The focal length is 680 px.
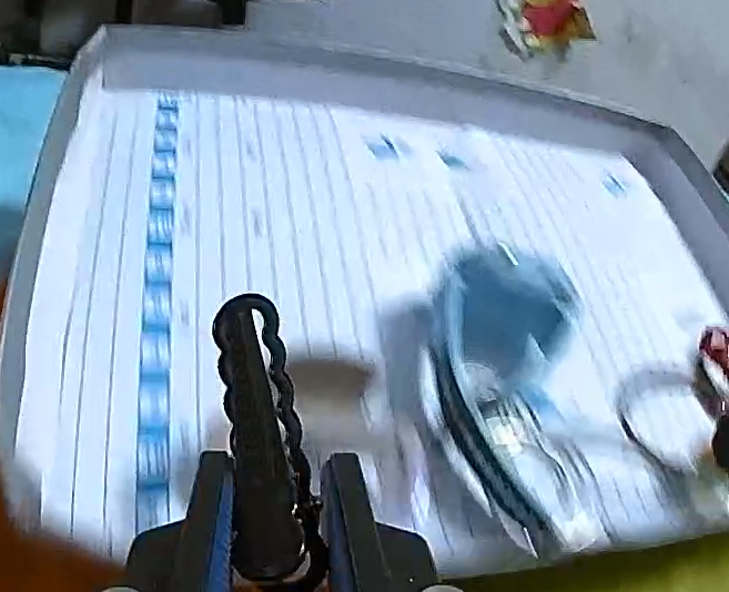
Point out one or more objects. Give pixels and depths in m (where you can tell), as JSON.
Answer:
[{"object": "blue band", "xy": [499, 316]}, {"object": "black bracelet", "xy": [257, 416]}, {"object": "thin ring", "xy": [660, 416]}, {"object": "grey tray", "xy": [67, 150], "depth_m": 0.250}]

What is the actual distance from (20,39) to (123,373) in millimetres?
1976

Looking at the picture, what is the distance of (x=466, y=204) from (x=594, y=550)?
18.4cm

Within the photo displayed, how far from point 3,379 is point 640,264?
299 mm

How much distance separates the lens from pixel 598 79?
2097 millimetres

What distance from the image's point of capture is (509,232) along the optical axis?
1.052 feet

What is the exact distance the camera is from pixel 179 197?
27.0cm

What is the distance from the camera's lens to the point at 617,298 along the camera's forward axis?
0.311 m

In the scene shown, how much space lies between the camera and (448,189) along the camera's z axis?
1.080ft

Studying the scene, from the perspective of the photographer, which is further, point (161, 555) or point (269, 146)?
point (269, 146)

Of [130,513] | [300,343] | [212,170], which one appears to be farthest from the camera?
[212,170]

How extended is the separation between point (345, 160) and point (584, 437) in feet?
0.542

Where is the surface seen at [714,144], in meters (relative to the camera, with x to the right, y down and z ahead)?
(1.298, -0.547, 2.240)

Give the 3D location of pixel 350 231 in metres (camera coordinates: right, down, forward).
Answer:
(-0.006, -0.027, 0.287)

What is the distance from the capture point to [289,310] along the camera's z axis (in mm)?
249

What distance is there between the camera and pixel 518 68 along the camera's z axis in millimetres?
2069

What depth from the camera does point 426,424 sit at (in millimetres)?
233

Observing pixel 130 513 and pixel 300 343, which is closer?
pixel 130 513
